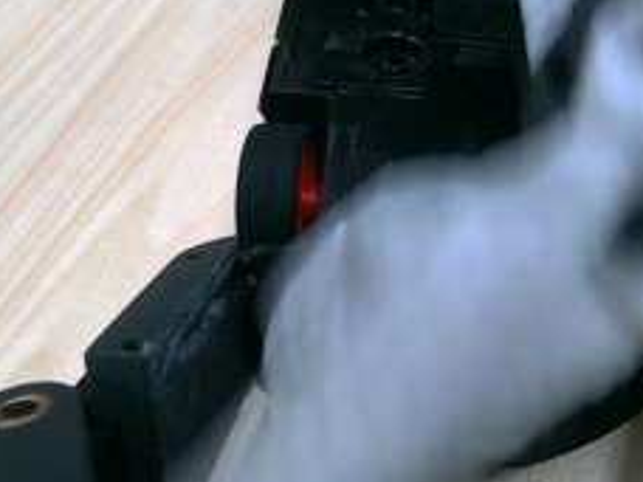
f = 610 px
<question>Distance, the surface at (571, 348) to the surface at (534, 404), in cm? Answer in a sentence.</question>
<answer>It comes to 0.8 centimetres.</answer>
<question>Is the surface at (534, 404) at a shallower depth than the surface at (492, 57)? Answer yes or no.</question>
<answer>yes</answer>
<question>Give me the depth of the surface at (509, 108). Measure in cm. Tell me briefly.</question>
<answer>8.3 centimetres, roughly.</answer>
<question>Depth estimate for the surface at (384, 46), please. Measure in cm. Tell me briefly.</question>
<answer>9.2 centimetres, roughly.</answer>
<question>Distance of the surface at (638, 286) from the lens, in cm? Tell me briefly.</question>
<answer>About 5.8 centimetres from the camera.</answer>
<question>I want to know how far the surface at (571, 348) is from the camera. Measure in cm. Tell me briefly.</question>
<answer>Close to 6.3 centimetres.</answer>
